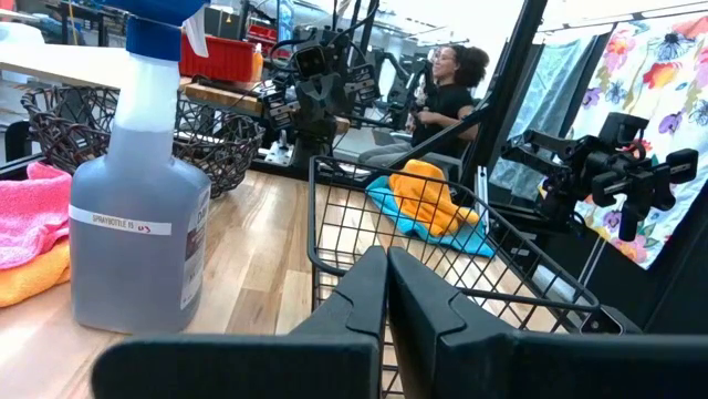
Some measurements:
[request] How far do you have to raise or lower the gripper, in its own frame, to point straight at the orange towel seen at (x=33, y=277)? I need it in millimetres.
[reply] Down 108 millimetres
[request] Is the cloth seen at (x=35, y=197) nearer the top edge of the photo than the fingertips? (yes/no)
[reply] Yes
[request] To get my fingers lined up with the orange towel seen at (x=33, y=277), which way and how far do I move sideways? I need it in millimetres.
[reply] Left 287 millimetres
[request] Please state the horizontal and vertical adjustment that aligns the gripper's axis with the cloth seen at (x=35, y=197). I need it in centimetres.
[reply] Left 34.8 centimetres; down 6.7 centimetres
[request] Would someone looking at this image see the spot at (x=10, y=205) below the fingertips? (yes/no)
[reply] No
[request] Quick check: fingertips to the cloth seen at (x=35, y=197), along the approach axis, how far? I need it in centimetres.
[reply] 25.4 centimetres
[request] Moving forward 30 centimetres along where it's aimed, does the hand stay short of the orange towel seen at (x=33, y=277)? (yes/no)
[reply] No
